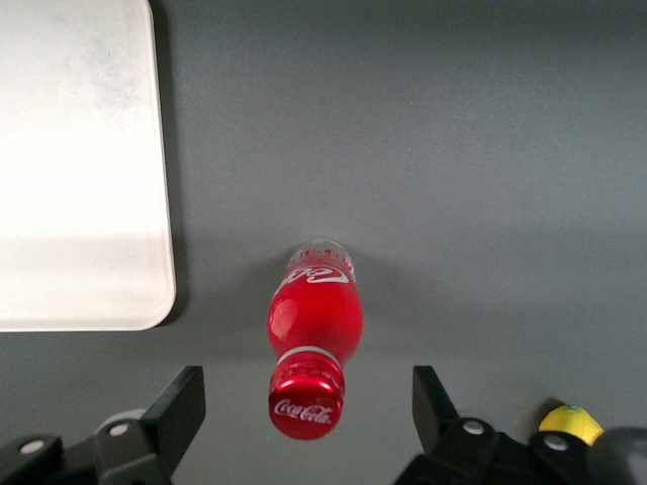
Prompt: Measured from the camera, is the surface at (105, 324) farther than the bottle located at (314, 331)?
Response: Yes

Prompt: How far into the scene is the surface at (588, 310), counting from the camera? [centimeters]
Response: 32.3 cm

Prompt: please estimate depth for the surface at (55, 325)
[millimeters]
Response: 320 mm

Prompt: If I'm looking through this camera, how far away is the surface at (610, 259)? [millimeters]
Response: 314 mm

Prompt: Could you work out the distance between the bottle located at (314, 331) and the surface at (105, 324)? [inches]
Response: 9.2 in

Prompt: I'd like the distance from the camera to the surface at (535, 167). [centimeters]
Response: 30.0 cm

